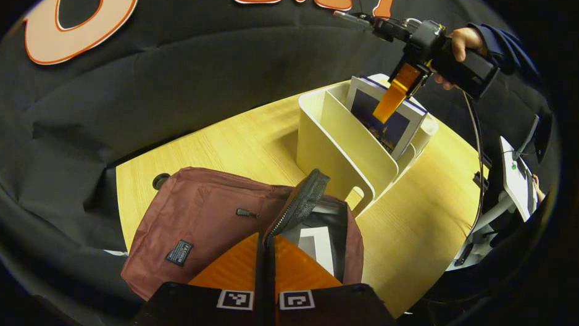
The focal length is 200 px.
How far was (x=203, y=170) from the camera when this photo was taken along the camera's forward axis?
34.0 centimetres

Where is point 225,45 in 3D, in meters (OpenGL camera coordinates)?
(-0.126, 0.285, -0.335)

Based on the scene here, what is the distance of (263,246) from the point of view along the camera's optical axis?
0.123 metres

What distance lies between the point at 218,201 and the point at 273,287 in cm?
26.0

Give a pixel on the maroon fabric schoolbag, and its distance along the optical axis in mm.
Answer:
(200,216), 289 mm

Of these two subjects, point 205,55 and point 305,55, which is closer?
point 205,55

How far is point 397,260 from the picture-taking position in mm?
338

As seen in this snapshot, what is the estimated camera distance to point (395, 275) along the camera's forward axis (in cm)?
31.6

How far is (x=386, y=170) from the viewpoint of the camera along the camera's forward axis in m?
0.362

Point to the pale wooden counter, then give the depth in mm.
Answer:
(410,228), 386 mm

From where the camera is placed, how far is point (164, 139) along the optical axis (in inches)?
18.85

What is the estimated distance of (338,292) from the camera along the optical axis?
0.068 m

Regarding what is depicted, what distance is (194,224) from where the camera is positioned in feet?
0.911

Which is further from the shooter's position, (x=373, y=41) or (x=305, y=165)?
(x=373, y=41)

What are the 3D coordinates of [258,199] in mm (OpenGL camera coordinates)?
(-52, -72, -329)

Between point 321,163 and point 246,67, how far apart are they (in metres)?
0.320

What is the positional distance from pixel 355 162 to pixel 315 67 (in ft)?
1.278

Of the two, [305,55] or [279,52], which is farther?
[305,55]

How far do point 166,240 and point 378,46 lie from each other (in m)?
1.013
